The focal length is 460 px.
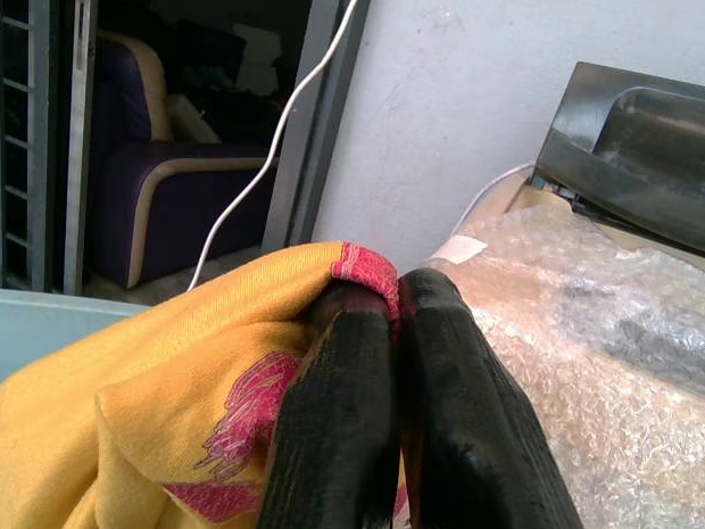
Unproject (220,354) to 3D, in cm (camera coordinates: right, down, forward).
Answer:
(-2.4, 1.6, 8.4)

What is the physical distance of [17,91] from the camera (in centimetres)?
115.4

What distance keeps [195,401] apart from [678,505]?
25.9cm

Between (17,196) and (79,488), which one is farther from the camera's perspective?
(17,196)

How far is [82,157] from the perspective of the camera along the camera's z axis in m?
1.28

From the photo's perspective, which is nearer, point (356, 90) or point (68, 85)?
point (356, 90)

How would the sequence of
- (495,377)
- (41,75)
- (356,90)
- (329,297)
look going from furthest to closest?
1. (41,75)
2. (356,90)
3. (329,297)
4. (495,377)

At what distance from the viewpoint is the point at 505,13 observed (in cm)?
71.1

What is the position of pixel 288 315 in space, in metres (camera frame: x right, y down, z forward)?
(-0.012, 0.010, 0.090)

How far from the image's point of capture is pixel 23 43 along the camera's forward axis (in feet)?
3.61

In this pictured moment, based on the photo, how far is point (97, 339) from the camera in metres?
0.12

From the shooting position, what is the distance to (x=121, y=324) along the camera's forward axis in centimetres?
11.9

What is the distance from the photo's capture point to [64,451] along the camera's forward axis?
3.67 inches

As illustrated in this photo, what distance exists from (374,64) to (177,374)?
2.688ft

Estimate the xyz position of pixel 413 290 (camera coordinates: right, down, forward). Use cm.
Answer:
(1.1, 0.5, 8.6)

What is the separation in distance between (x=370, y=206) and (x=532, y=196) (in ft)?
1.40

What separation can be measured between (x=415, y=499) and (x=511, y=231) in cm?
31.7

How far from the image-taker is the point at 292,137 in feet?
2.75

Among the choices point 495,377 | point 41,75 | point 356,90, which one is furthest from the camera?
point 41,75

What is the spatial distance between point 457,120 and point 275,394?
0.77m

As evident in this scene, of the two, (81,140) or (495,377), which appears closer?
(495,377)

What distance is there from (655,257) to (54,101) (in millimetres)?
1334

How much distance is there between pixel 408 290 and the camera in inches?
3.45
